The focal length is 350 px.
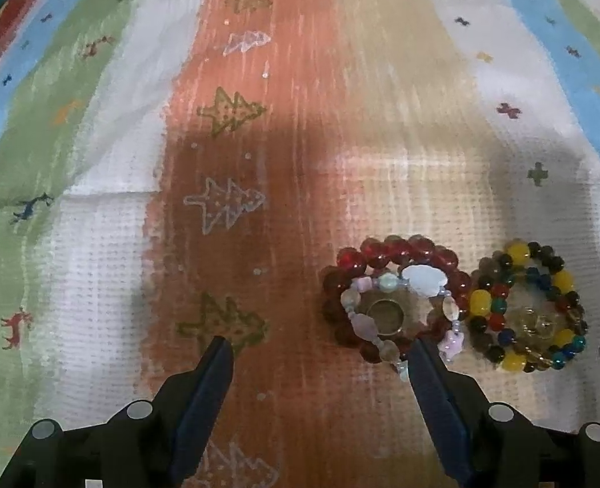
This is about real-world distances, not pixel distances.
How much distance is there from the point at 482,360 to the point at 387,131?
13.9cm

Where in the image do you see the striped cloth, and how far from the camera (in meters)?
(86, 200), 0.182 meters

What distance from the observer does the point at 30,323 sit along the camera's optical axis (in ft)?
0.517

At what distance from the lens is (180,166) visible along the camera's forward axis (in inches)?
7.45

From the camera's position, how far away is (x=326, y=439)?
140 mm

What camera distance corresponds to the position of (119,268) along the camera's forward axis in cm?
16.8

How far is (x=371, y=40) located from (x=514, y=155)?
0.439 feet

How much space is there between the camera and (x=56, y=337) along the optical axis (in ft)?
0.508

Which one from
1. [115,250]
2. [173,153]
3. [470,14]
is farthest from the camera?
[470,14]

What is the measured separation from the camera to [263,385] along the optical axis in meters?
0.148

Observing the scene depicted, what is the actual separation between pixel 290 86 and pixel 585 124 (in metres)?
0.241

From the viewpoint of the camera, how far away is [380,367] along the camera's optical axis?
154 mm

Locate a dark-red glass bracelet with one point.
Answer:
(386, 306)

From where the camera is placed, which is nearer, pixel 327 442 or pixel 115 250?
pixel 327 442

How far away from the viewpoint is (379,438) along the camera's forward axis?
14.1 cm

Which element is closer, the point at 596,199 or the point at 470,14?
the point at 596,199

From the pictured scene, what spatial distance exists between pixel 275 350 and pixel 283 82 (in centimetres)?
16.4

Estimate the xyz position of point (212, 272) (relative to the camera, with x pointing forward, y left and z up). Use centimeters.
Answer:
(16.8, 4.3, -1.3)

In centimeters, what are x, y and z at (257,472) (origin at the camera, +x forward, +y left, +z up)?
(13.1, 2.0, -10.0)
